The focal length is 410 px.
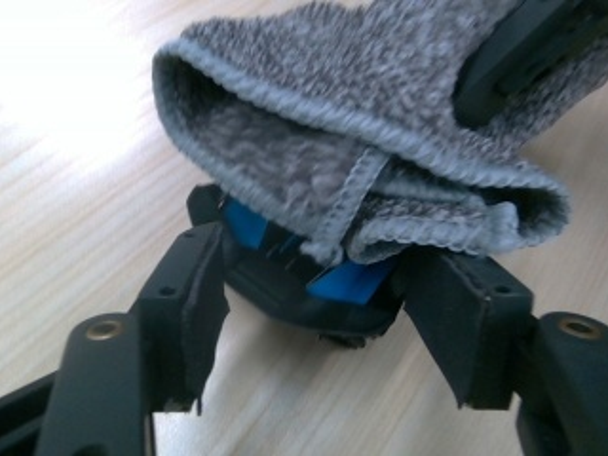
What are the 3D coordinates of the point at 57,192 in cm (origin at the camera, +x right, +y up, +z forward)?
(-10.0, 1.4, 16.0)

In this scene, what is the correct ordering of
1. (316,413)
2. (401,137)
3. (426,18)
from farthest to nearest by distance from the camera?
(316,413)
(426,18)
(401,137)

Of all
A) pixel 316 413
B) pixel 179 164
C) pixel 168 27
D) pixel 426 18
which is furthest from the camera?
pixel 168 27

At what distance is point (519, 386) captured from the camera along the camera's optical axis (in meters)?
0.065

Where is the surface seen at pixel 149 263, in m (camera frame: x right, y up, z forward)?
(-0.056, -0.013, 0.146)

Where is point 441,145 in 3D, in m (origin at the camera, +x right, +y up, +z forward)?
(0.027, 0.016, 0.084)

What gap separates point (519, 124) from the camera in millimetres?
125

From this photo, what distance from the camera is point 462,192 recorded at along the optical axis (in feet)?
0.311

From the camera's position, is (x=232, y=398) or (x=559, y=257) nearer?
(x=232, y=398)

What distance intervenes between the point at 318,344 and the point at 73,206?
0.109m

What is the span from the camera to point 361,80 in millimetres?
89

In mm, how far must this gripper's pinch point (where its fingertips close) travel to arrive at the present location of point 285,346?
37

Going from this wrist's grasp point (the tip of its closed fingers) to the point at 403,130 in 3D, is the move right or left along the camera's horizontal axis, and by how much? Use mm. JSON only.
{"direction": "right", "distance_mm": 17}

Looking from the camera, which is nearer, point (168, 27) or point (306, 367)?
point (306, 367)

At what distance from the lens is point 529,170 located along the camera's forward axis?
9.2cm

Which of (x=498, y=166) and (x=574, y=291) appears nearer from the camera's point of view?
(x=498, y=166)

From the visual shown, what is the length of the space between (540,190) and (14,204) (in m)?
0.178

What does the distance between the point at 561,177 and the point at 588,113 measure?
0.048 meters

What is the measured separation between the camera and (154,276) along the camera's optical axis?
0.079 metres

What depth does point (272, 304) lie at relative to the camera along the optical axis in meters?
0.112

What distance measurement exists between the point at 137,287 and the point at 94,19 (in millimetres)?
174

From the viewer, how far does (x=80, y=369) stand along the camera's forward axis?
5.9cm

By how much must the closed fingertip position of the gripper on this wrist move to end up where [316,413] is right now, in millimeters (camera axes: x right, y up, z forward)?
(1, -48, 9)

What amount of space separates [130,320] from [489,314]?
5.9 centimetres

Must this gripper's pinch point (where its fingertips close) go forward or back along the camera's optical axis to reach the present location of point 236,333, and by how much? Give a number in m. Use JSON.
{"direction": "forward", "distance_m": 0.020}

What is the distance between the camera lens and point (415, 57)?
94mm
